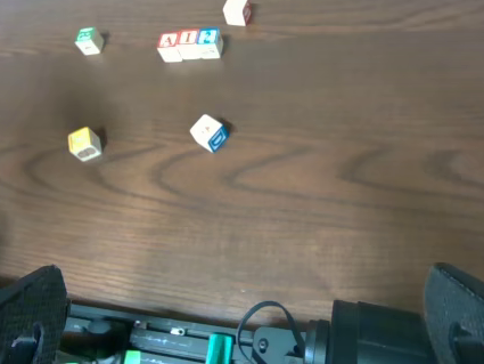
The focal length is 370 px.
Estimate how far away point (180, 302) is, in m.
0.40
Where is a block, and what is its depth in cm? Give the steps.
Pixel: (208, 130)
Edge pixels: (197, 121), (222, 145)
Size in pixels = sqrt((222 - 197)^2 + (145 - 121)^2) = 35 px
Actual size ≈ 4.3 cm
Distance = focal length * actual size / size in pixels = 370 * 4.3 / 35 = 45.5 cm
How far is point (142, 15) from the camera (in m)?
0.63
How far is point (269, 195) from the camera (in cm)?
42.8
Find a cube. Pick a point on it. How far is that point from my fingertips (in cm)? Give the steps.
Where the fingertips would meet: at (238, 292), depth ≈ 9.5 cm
Cube: at (84, 142), depth ≈ 49.0 cm
Ahead = object depth - fingertip depth = 49.0 - 9.5 = 39.5 cm
Right of the fingertips ≈ -20.5 cm
Down from the fingertips ≈ -5.4 cm
Straight-line distance = sqrt(ahead^2 + right^2 + down^2) = sqrt(39.5^2 + (-20.5)^2 + (-5.4)^2) = 44.8 cm
